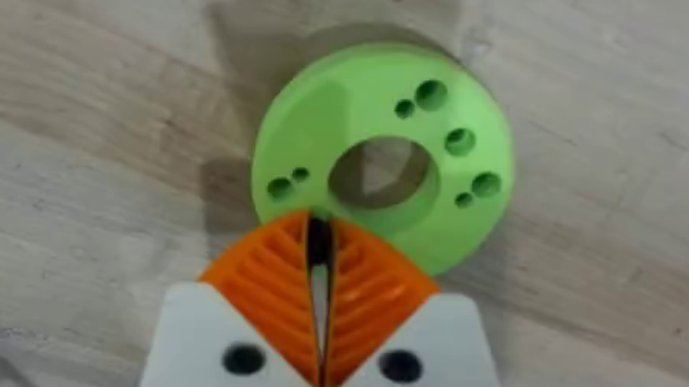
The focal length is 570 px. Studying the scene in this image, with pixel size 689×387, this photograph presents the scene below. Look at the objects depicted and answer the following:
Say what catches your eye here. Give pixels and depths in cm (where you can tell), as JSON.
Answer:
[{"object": "thin dark screw", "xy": [316, 248]}, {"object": "green disc", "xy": [431, 129], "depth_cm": 20.6}]

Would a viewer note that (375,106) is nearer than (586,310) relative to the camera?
Yes

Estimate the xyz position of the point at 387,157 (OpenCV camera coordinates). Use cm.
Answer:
(1.5, -1.3, 20.8)

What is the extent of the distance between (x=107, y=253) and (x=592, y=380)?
0.23m

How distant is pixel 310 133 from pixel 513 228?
95 millimetres

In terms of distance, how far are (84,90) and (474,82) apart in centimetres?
13.6

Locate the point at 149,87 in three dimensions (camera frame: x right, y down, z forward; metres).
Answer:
(-0.068, -0.037, 0.195)

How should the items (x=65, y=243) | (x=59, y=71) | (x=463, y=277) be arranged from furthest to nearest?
(x=463, y=277)
(x=65, y=243)
(x=59, y=71)

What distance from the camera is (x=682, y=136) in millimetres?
227

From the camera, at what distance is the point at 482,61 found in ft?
0.67

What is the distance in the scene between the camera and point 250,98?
0.20m

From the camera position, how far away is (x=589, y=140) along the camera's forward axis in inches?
8.78

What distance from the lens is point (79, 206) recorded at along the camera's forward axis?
0.696ft

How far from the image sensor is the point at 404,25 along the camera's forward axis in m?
0.20

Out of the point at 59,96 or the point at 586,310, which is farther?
the point at 586,310

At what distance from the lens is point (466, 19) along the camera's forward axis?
19.8 cm

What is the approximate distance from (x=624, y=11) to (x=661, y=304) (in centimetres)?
13.6

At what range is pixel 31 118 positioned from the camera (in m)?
0.20
